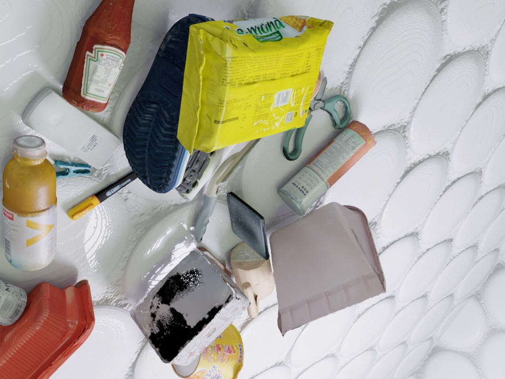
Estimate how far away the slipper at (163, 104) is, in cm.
67.9
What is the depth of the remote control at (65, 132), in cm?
64.5
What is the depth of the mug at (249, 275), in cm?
99.7
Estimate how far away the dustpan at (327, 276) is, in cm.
97.2
